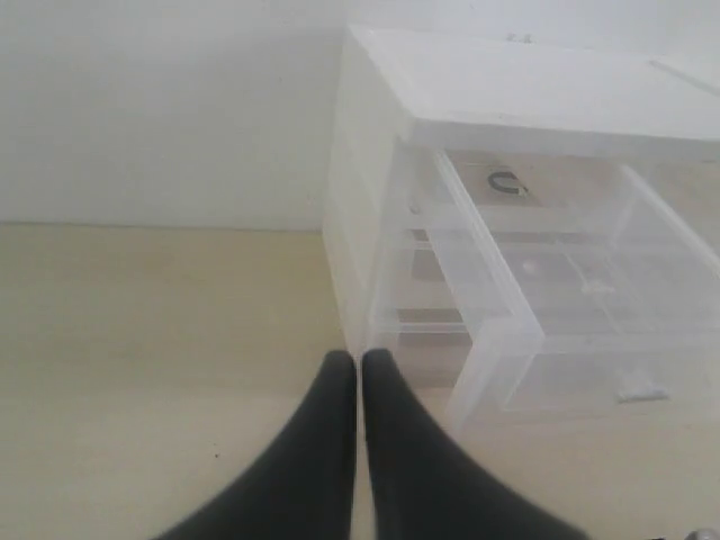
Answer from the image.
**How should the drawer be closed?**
Push its front panel gently and evenly straight back into the cabinet.

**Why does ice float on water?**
Ice is less dense than liquid water because its molecules are spaced further apart.

**how far apart pixel (x=322, y=344) and pixel (x=547, y=316)
(in m)**
0.192 m

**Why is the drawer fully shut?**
It isn't; the drawer is open.

**Of pixel (x=322, y=344) and pixel (x=713, y=143), is the latter farther from the camera?**
no

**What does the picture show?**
A white cabinet with an open, see-through drawer holding a small dark curved item stands against a pale wall, with dark gripper fingers in front.

**Measure the straight-line distance from pixel (x=462, y=492) to the open drawer at (x=585, y=304). (in m)**
0.417 m

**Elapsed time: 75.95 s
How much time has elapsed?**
75.95 seconds

**Depth to the open drawer at (x=585, y=304), please. (in m)**
0.447 m

